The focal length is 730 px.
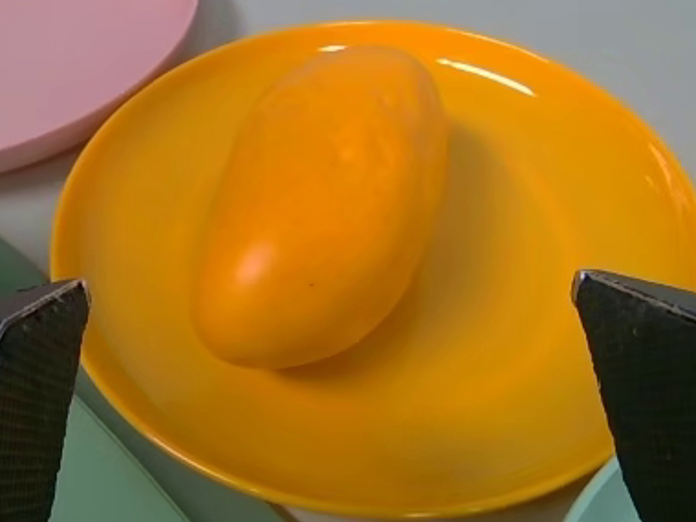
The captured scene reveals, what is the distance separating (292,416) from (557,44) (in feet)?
0.689

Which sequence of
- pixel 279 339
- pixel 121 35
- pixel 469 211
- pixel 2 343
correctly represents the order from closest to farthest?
pixel 2 343
pixel 279 339
pixel 469 211
pixel 121 35

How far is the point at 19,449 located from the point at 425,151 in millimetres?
138

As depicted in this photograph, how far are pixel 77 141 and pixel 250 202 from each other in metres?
0.108

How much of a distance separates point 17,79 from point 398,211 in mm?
194

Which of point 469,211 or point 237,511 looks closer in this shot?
point 237,511

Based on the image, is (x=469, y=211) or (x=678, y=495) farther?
(x=469, y=211)

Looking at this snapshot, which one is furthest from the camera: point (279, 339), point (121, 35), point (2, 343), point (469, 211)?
point (121, 35)

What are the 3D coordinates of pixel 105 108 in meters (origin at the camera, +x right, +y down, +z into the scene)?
(-0.085, -0.053, 0.245)

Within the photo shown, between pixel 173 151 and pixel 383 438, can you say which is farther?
pixel 173 151

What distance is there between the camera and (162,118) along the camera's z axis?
0.826 feet

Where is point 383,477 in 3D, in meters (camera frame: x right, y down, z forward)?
(0.008, 0.052, 0.176)

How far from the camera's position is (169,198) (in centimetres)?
23.7

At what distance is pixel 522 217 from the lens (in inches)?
9.52

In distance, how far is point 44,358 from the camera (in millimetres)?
82

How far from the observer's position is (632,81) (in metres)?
0.300

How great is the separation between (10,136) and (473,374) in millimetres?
189

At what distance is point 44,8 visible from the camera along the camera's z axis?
0.318 metres

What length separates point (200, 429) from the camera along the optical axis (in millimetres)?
180

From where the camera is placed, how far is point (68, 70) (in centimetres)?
28.7

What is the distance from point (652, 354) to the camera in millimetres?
87

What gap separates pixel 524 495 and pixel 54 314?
0.389 ft

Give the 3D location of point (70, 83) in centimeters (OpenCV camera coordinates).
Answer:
(-11.2, -7.2, 28.1)
